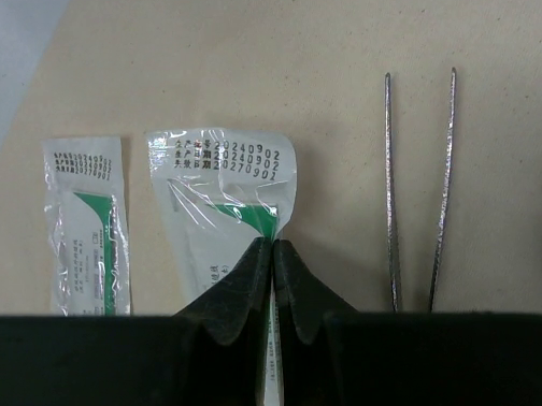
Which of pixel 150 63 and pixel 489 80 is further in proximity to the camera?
pixel 150 63

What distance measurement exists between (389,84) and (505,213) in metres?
0.05

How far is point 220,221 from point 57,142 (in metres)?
0.12

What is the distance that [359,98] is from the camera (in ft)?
0.47

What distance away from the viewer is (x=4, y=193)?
0.822 feet

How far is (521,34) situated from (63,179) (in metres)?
0.21

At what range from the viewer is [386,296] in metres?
0.15

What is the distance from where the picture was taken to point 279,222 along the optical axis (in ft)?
0.47

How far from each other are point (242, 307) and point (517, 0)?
116mm

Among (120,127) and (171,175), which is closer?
(171,175)

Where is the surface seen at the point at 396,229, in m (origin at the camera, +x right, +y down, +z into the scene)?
(0.042, 0.009, 0.143)

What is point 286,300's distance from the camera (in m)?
0.09

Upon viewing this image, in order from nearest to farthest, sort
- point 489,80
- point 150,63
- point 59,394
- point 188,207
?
point 59,394
point 489,80
point 188,207
point 150,63

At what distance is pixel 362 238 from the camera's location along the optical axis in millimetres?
149

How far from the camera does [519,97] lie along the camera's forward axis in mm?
121

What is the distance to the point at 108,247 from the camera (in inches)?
8.24

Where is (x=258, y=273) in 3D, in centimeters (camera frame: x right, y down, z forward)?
(-0.3, 1.8, 10.8)

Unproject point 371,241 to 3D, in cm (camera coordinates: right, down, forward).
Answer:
(3.5, 1.3, 14.7)

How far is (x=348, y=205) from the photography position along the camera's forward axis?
0.491 feet

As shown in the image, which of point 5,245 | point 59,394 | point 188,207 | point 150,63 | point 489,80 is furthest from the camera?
point 5,245

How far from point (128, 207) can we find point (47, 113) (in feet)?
0.25

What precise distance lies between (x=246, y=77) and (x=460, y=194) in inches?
3.51
